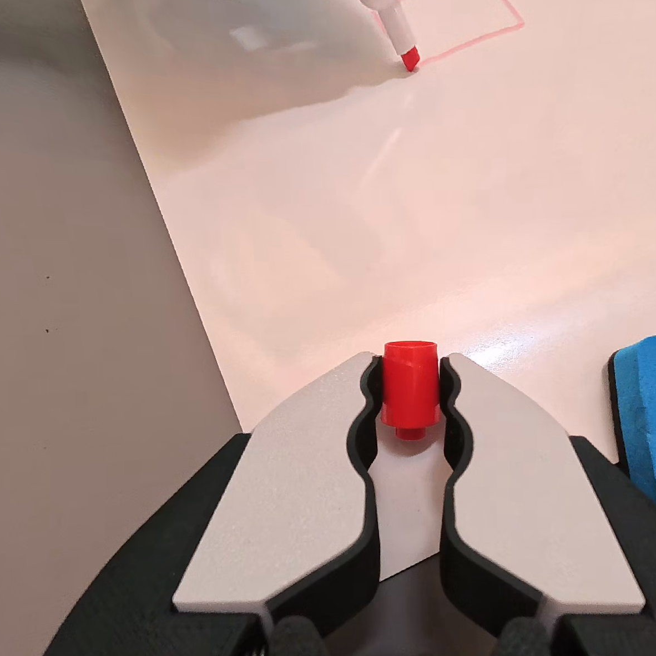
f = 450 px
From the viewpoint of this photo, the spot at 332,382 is 113 mm away.
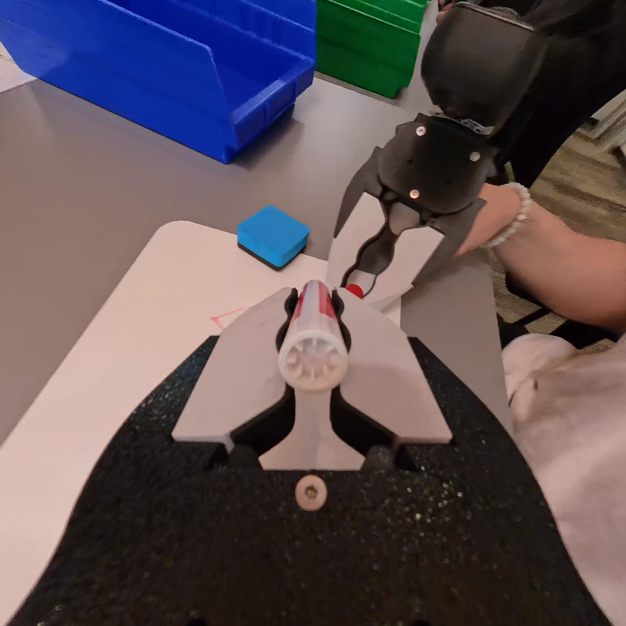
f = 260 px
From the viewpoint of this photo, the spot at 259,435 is 68 mm away.
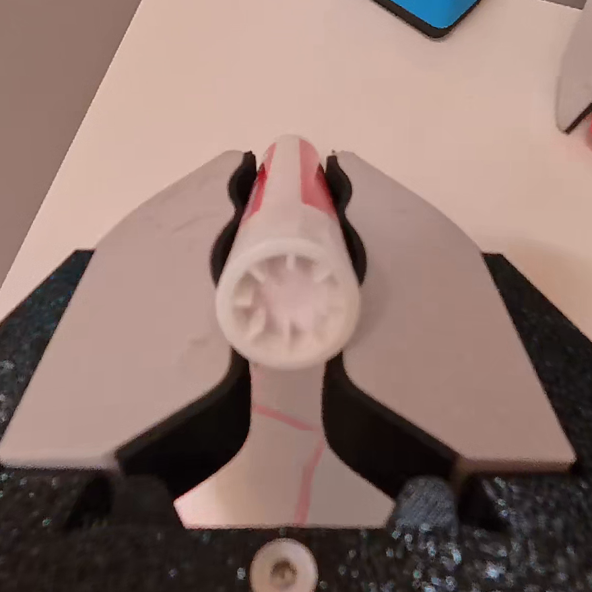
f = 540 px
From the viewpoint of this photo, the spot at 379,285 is 87 mm away.
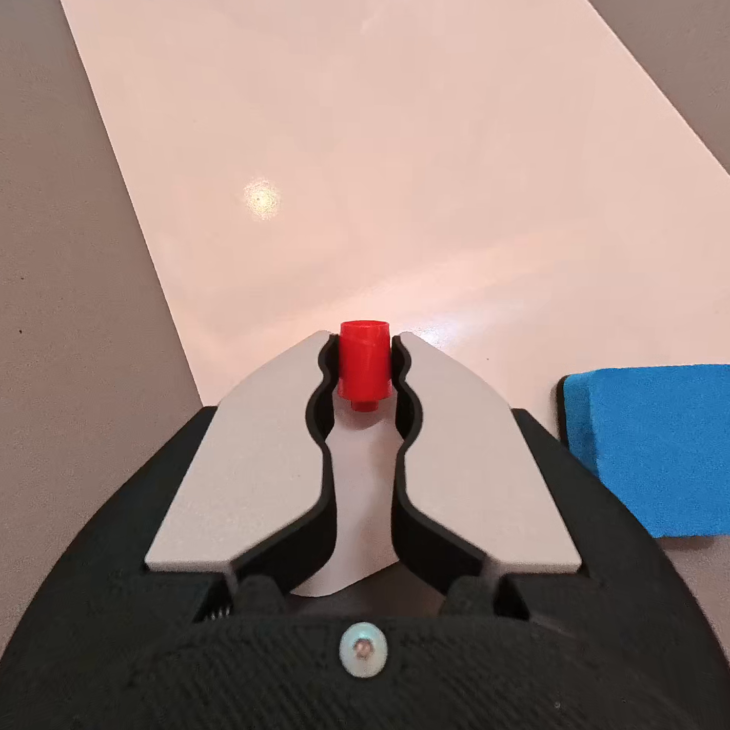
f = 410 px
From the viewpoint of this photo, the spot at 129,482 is 76 mm away.
